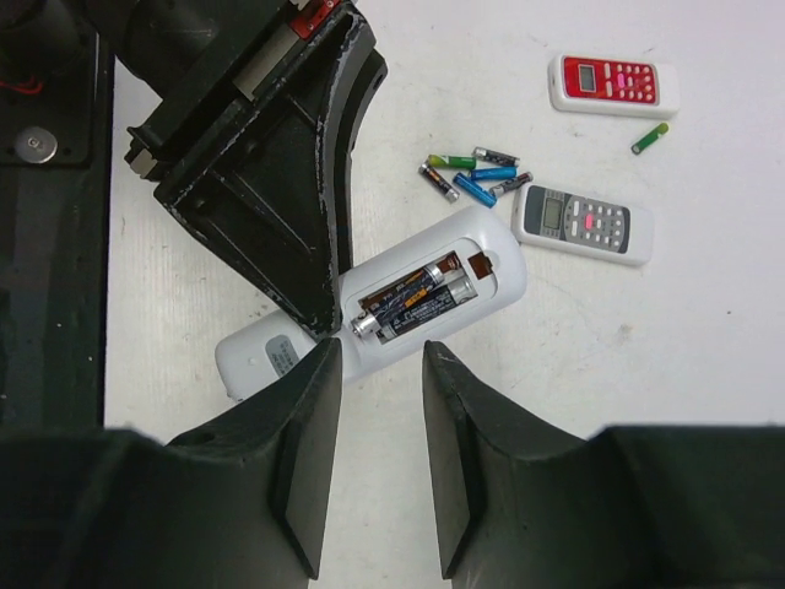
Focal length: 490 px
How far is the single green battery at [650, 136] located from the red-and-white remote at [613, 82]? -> Roughly 64 mm.
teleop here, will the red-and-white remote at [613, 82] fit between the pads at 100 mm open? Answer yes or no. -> Yes
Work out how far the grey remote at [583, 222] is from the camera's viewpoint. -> Roughly 431 mm from the viewpoint.
